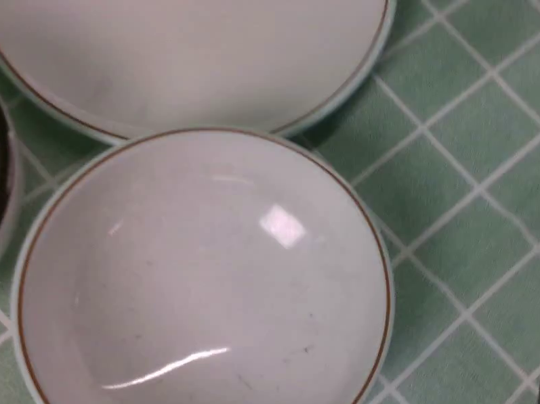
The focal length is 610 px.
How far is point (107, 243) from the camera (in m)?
0.257
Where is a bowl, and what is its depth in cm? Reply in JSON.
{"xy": [202, 304], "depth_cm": 26.1}
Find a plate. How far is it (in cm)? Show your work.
Location: (181, 61)
Edge pixels: (3, 72), (370, 72)
Apparent span = 370 - 3 = 367 px
Physical span ≈ 15.6 cm
Distance = focal length · physical span / apparent span = 610 · 15.6 / 367 = 25.9 cm
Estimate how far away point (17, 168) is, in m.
0.219
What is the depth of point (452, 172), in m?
0.298
